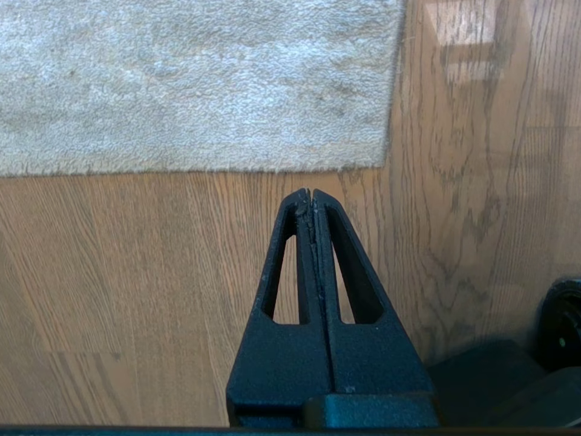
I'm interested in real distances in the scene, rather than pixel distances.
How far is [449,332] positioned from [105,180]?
495 mm

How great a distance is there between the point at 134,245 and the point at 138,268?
0.035 meters

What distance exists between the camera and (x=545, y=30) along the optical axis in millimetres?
400

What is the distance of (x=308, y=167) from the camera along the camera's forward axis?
43.5 centimetres

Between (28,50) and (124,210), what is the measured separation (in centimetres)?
19.9

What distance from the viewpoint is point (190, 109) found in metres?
0.424

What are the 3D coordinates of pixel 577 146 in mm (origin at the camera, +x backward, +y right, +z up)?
(-443, 317, 79)

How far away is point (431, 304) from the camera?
53.0 centimetres

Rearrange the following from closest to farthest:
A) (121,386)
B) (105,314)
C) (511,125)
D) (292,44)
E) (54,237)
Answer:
(292,44) → (511,125) → (54,237) → (105,314) → (121,386)

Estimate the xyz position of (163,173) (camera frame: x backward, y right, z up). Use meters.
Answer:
(-0.462, -0.152, 0.052)

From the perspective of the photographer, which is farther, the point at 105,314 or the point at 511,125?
the point at 105,314

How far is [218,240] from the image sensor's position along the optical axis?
19.64 inches

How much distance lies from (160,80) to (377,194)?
275mm

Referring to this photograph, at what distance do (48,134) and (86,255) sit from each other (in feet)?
0.537

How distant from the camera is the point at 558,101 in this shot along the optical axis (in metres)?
0.425

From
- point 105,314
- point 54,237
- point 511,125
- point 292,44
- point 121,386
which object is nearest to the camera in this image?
point 292,44

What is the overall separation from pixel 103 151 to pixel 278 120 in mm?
205

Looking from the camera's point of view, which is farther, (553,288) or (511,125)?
(553,288)

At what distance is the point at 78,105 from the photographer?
425 mm

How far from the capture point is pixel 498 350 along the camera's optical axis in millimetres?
521

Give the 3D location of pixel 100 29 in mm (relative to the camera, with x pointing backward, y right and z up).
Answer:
(-395, -195, 193)

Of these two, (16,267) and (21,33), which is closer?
(21,33)

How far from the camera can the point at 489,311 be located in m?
0.532
